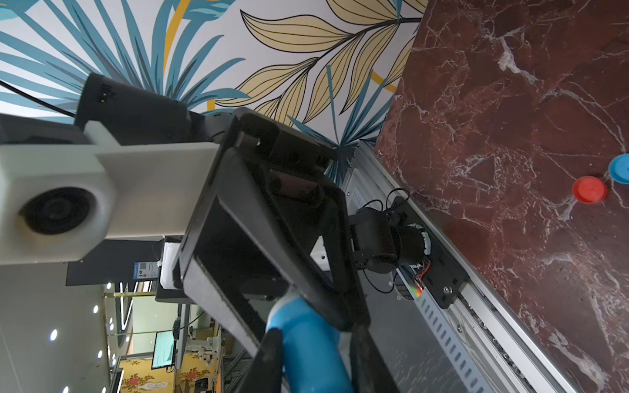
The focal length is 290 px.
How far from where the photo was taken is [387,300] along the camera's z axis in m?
0.614

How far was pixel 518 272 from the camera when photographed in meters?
0.372

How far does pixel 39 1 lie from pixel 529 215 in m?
0.762

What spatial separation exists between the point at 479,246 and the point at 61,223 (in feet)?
1.508

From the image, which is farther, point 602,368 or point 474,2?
point 474,2

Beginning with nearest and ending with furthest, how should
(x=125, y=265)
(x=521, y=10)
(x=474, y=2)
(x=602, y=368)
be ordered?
(x=602, y=368) < (x=521, y=10) < (x=474, y=2) < (x=125, y=265)

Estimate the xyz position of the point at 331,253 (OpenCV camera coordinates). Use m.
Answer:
(0.007, 0.023, 0.131)

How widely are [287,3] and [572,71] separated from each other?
1.498ft

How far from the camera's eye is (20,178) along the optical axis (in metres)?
0.089

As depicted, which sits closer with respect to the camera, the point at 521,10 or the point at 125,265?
the point at 521,10

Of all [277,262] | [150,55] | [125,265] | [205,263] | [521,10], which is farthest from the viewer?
[125,265]

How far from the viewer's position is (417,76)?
55.9cm

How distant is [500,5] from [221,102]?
1.675 ft

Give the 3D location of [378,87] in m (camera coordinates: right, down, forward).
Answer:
(0.152, -0.245, 0.684)

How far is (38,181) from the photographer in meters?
0.092

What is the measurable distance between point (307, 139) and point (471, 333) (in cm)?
40.8

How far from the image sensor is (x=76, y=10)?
1.496 ft

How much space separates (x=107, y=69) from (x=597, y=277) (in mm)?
751

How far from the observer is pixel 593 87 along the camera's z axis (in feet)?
0.990

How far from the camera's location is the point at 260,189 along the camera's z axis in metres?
0.121

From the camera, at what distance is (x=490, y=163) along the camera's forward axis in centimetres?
41.1

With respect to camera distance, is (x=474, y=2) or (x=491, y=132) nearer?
(x=491, y=132)

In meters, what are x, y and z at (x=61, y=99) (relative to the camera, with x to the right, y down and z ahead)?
(-0.459, -0.164, 0.520)
